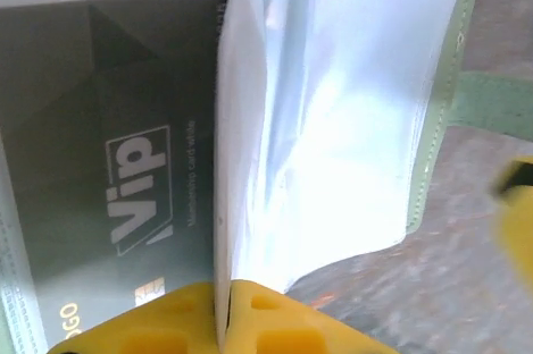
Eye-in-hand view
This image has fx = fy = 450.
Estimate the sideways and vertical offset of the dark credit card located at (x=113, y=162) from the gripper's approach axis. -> 2.3 centimeters left / 2.7 centimeters up
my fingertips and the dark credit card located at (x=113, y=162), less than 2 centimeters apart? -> No
